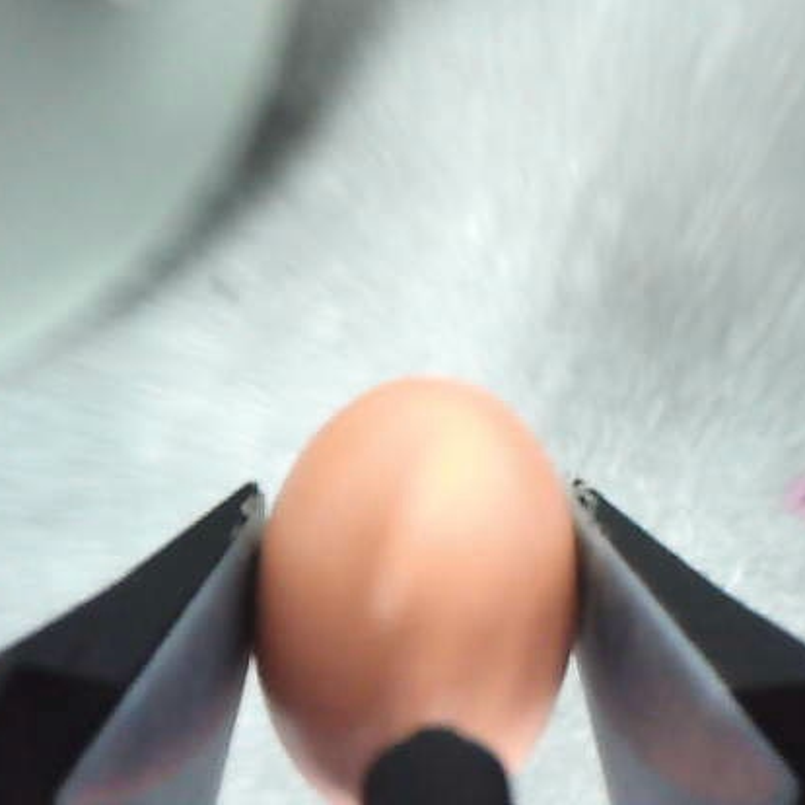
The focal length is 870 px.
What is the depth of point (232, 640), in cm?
10.6
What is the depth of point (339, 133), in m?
0.23
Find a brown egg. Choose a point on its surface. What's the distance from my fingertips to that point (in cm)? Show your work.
Where the fingertips would meet: at (425, 504), depth ≈ 13.4 cm
Brown egg: at (417, 557), depth ≈ 9.7 cm
Ahead = object depth - fingertip depth = 9.7 - 13.4 = -3.7 cm
Right of the fingertips ≈ -0.1 cm
Down from the fingertips ≈ -0.1 cm
Distance = sqrt(ahead^2 + right^2 + down^2) = sqrt((-3.7)^2 + (-0.1)^2 + (-0.1)^2) = 3.7 cm
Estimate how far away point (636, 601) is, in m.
0.10
